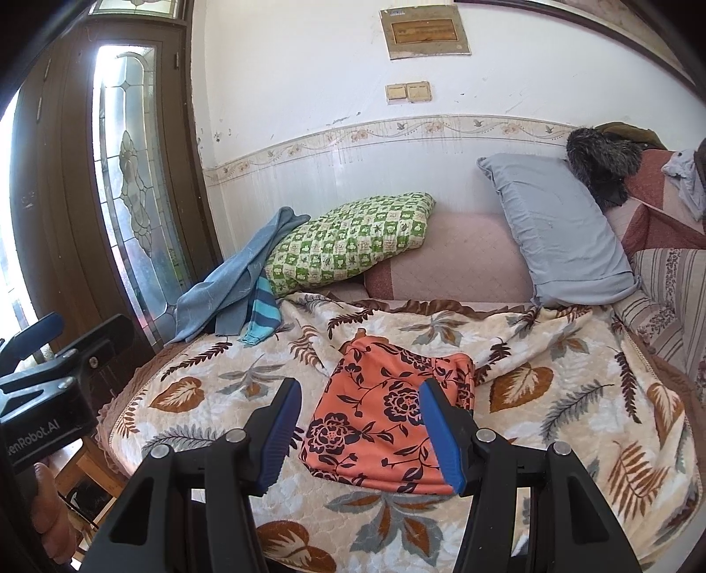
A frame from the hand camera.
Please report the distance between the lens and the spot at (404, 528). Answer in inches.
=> 9.9in
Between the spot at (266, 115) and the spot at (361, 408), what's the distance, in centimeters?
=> 127.4cm
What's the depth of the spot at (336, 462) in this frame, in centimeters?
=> 32.6cm
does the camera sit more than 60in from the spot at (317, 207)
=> No
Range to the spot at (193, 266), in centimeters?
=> 115.5cm
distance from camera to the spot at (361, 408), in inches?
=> 15.3in
